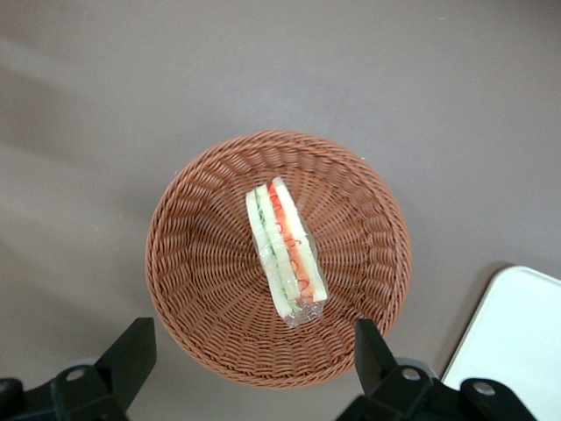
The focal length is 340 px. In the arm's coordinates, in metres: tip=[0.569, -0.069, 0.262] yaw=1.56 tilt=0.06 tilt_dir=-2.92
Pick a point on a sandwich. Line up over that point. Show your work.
Sandwich: pixel (285, 254)
Going straight down, the gripper lands at: (271, 252)
Gap right in the image: about 0.012 m
Gap up in the image: about -0.001 m
Image right, in the arm's axes = (cos(yaw), sin(yaw)) = (cos(1.56), sin(1.56)) = (0.011, 1.000)
Image up, in the arm's axes = (-sin(yaw), cos(yaw)) = (-1.000, 0.011)
Move = gap right * image right + gap up * image up = 0.012 * (0.011, 1.000) + (-0.001) * (-1.000, 0.011) = (0.001, 0.012) m
New position = tip + move = (0.569, -0.069) + (0.001, 0.012) = (0.570, -0.057) m
Length of the move = sqrt(0.001^2 + 0.012^2) = 0.012 m
Already lined up (within 0.02 m)? 0.012 < 0.02, so yes
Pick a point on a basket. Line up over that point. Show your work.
Basket: pixel (202, 281)
Going straight down, the gripper lands at: (271, 252)
Gap right in the image: about -0.091 m
Gap up in the image: about -0.055 m
Image right, in the arm's axes = (cos(yaw), sin(yaw)) = (cos(1.56), sin(1.56)) = (0.011, 1.000)
Image up, in the arm's axes = (-sin(yaw), cos(yaw)) = (-1.000, 0.011)
Move = gap right * image right + gap up * image up = -0.091 * (0.011, 1.000) + (-0.055) * (-1.000, 0.011) = (0.054, -0.092) m
New position = tip + move = (0.569, -0.069) + (0.054, -0.092) = (0.623, -0.161) m
Length of the move = sqrt(0.054^2 + (-0.092)^2) = 0.107 m
Already lined up (within 0.02 m)? 0.107 >= 0.02, so no
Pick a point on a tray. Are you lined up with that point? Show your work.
Tray: pixel (517, 342)
Going straight down, the gripper lands at: (271, 252)
Gap right in the image: about 0.310 m
Gap up in the image: about -0.143 m
Image right, in the arm's axes = (cos(yaw), sin(yaw)) = (cos(1.56), sin(1.56)) = (0.011, 1.000)
Image up, in the arm's axes = (-sin(yaw), cos(yaw)) = (-1.000, 0.011)
Move = gap right * image right + gap up * image up = 0.310 * (0.011, 1.000) + (-0.143) * (-1.000, 0.011) = (0.146, 0.308) m
New position = tip + move = (0.569, -0.069) + (0.146, 0.308) = (0.715, 0.239) m
Length of the move = sqrt(0.146^2 + 0.308^2) = 0.341 m
Lined up (within 0.02 m)? 0.341 >= 0.02, so no
